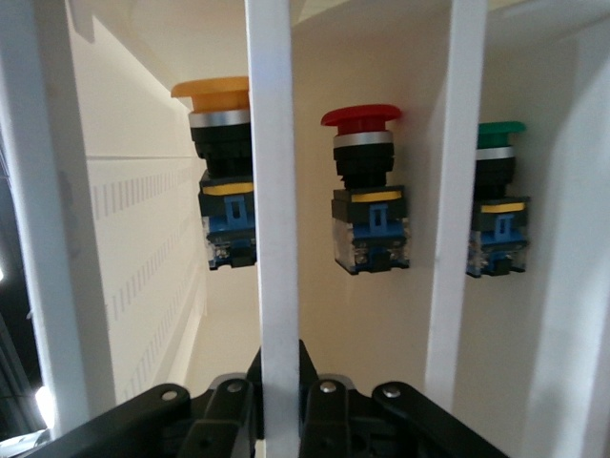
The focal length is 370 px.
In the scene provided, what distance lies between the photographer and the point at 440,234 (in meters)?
0.13

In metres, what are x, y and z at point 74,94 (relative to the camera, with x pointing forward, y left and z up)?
(0.112, 0.071, 0.042)

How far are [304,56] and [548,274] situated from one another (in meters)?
0.16

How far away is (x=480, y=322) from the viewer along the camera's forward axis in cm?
22.6

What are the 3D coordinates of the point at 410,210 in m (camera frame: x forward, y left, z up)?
(0.166, -0.046, 0.010)

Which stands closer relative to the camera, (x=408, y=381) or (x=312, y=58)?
(x=408, y=381)

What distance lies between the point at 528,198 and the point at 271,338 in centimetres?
14.5

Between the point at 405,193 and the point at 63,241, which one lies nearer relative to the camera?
the point at 63,241

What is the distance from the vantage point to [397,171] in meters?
0.17

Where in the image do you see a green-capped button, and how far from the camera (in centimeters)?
(497,197), 18.8 centimeters

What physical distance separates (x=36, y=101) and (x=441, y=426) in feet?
0.46

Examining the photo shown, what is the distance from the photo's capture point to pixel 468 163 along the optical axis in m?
0.13

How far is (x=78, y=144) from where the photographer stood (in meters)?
0.11

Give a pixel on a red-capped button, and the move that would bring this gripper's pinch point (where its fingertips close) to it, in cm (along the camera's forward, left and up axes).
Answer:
(368, 186), offset (0.8, -3.9, 8.4)

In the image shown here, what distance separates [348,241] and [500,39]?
4.61 inches

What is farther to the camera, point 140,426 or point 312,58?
point 312,58

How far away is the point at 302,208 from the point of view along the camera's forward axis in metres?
0.28

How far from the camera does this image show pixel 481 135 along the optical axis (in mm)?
184

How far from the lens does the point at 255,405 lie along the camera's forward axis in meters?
0.12
